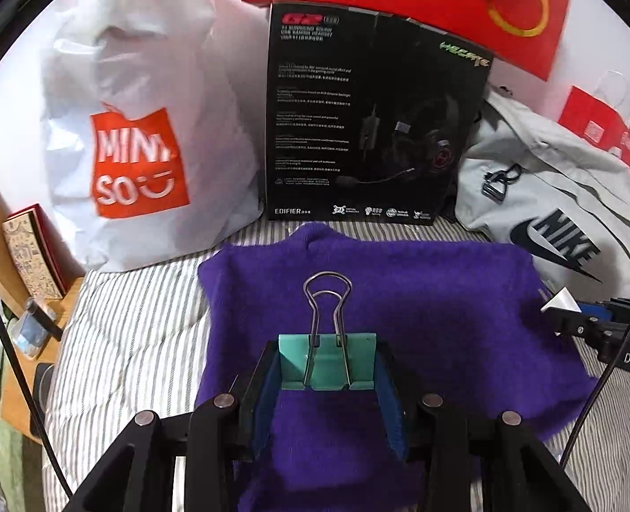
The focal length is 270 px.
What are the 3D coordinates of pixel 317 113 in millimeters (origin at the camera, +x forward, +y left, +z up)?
(221, -1, 128)

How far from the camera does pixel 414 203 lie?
30.4 cm

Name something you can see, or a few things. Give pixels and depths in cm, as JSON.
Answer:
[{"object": "purple cloth", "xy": [420, 308], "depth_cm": 23.4}]

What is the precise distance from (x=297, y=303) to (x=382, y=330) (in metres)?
0.075

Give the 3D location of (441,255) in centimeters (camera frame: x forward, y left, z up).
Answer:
(25.2, -12.6, 0.2)

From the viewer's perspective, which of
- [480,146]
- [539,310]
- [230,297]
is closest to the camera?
[230,297]

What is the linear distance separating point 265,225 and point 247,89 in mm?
152

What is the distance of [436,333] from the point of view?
21.6cm

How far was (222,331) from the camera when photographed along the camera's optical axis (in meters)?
0.178

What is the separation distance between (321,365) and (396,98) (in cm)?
22.8

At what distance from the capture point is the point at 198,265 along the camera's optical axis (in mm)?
260

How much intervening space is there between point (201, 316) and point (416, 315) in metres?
0.191

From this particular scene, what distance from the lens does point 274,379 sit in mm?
95

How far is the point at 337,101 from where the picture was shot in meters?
0.214

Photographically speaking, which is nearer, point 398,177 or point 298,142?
point 298,142

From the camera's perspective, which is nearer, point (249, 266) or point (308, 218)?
point (249, 266)

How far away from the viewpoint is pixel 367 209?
0.306 meters

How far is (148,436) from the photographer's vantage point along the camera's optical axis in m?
0.052
